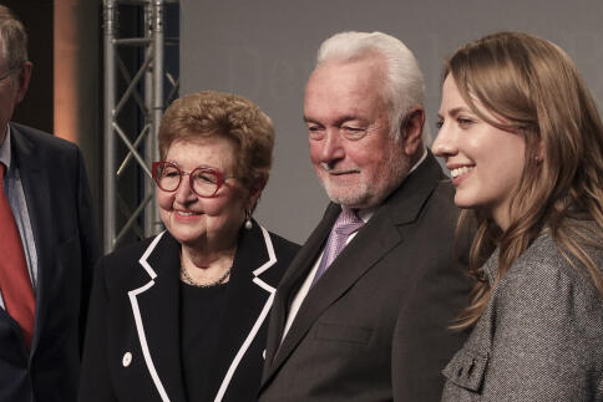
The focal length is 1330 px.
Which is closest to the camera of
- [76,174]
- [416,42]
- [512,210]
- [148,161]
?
[512,210]

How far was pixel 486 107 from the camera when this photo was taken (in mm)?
1714

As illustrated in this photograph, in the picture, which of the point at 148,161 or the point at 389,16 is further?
the point at 148,161

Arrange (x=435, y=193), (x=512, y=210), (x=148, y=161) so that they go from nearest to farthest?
(x=512, y=210), (x=435, y=193), (x=148, y=161)

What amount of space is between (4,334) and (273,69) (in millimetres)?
3049

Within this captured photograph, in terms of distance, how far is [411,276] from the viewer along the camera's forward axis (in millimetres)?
1954

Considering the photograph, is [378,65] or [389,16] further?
[389,16]

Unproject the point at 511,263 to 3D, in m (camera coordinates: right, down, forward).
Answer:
(0.26, 0.08, 1.70)

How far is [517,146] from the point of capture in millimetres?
1711

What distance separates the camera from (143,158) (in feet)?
21.8

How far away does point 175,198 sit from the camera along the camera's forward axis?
87.1 inches

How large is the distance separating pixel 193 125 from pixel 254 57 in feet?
10.6

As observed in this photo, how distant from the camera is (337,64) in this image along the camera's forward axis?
6.64 ft

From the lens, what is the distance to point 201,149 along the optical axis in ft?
7.23

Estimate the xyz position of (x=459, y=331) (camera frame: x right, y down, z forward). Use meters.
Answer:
(0.21, 0.18, 1.81)

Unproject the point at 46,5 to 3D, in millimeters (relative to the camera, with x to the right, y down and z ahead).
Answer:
(-2584, -1994, 13400)

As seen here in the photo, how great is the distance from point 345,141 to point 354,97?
7 centimetres

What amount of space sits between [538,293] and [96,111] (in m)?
9.86

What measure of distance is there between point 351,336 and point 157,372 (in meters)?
0.41

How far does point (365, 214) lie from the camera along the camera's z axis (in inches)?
82.0

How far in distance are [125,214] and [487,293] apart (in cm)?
850

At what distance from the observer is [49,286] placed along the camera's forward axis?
2567 millimetres

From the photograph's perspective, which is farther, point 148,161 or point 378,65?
point 148,161
